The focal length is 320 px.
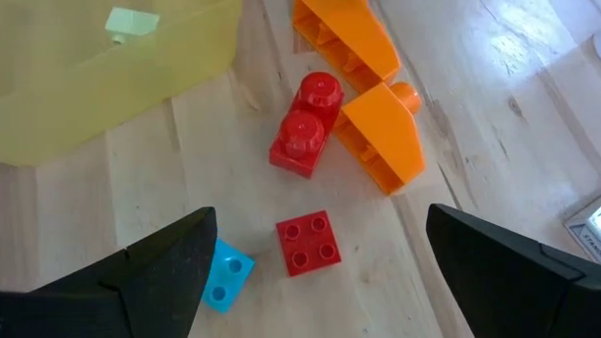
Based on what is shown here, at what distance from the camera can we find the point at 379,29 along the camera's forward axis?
23.0cm

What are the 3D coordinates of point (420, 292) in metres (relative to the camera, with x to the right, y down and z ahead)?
(0.076, 0.078, 0.201)

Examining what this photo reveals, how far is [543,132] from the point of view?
0.250 metres

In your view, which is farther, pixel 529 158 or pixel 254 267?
pixel 529 158

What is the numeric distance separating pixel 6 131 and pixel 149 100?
77 millimetres

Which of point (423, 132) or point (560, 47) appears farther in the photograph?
point (560, 47)

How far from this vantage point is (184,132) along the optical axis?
22.4 cm

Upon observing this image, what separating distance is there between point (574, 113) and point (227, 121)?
277mm

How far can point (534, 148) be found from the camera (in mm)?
244

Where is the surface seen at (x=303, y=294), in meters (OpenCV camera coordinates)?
(0.002, 0.076, 0.195)

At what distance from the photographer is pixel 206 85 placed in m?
0.238

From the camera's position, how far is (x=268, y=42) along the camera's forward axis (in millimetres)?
256

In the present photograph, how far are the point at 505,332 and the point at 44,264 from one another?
0.230 metres

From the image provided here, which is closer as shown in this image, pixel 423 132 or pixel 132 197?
pixel 132 197

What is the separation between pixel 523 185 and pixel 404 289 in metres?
0.121

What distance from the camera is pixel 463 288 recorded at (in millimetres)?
88

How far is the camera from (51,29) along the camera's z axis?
0.241 m

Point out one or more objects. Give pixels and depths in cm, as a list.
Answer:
- wedges (369, 102): 20.9 cm
- red two-stud brick (305, 127): 19.2 cm
- red square brick (309, 243): 18.6 cm
